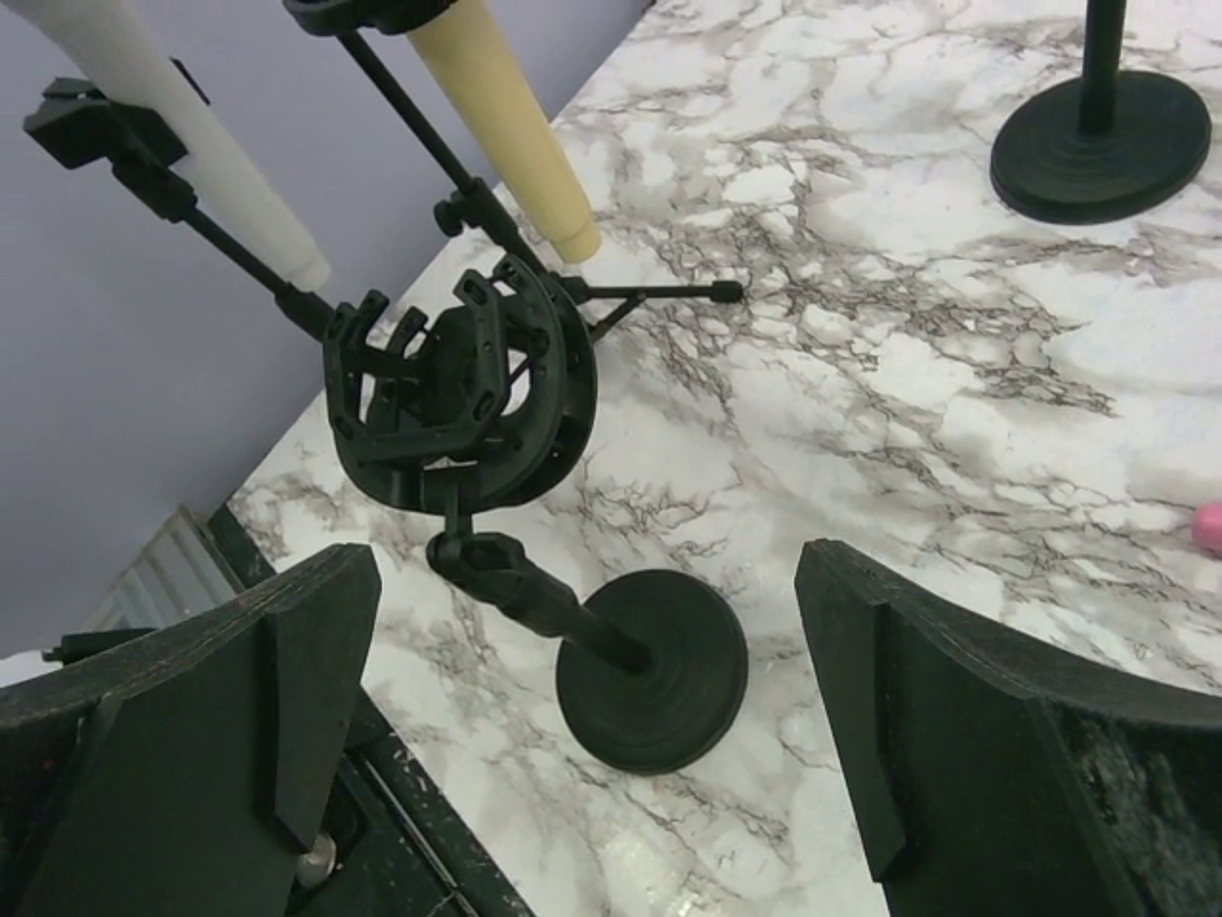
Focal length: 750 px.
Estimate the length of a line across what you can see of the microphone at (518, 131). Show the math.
True size ~ 3.0 cm
Edges: (485, 153), (543, 116)
Size in pixels = sqrt((543 - 485)**2 + (153 - 116)**2) = 69 px
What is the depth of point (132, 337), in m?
0.597
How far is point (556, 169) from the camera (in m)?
0.349
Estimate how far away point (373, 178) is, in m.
0.673
